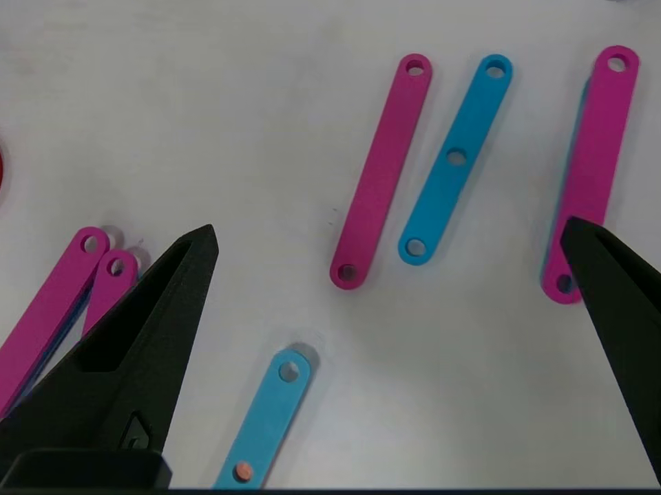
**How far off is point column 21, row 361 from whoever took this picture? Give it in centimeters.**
The depth is 23.0 cm.

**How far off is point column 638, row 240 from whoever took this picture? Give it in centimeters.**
The depth is 20.6 cm.

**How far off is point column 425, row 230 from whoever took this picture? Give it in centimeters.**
The depth is 21.4 cm.

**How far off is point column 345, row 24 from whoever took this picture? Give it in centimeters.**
The depth is 24.9 cm.

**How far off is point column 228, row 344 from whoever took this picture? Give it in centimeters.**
The depth is 22.7 cm.

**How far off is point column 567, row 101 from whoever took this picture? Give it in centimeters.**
The depth is 22.3 cm.

